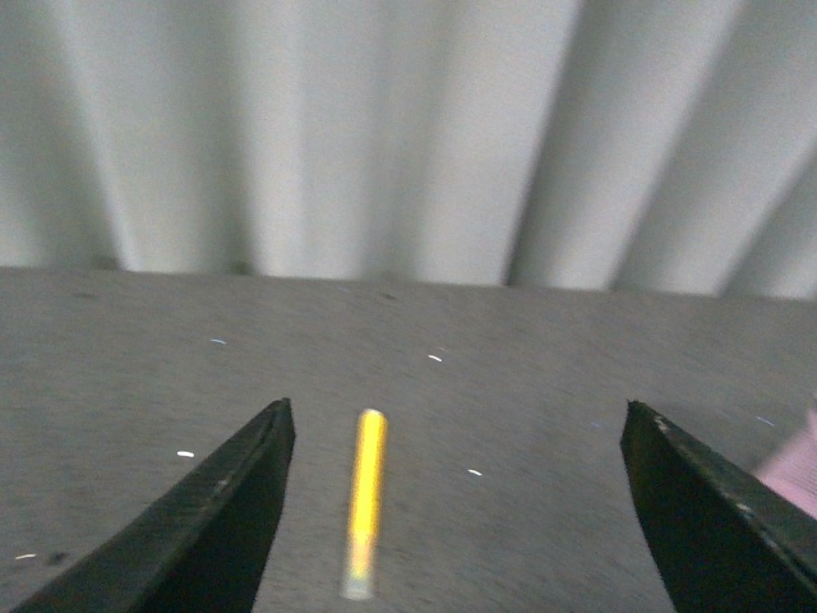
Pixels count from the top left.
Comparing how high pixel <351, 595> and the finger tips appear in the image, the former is lower.
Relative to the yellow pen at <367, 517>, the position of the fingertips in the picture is higher.
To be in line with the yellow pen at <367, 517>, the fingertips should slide 3.6 cm to the left.
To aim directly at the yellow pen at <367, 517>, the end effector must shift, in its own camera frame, down.
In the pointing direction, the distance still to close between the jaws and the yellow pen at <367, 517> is 14.3 cm.
